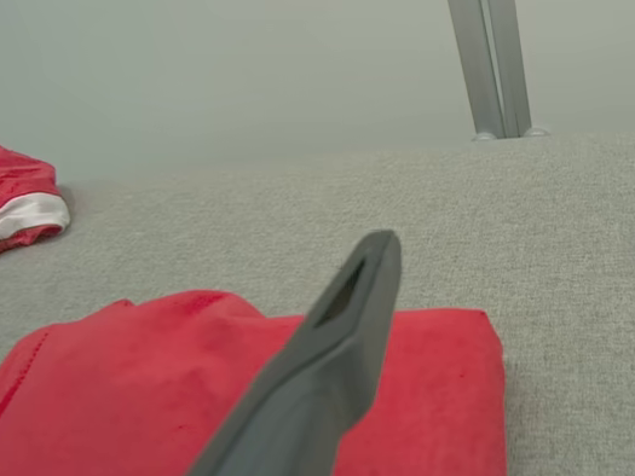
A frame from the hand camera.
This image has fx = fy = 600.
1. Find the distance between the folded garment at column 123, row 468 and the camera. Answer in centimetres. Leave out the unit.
21.5
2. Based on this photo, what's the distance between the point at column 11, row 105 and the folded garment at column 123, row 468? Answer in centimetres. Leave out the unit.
94.2
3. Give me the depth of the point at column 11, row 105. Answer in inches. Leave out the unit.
40.6
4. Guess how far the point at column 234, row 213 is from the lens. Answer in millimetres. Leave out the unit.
440
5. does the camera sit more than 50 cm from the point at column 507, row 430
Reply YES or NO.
NO
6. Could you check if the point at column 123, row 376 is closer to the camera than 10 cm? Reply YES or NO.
NO
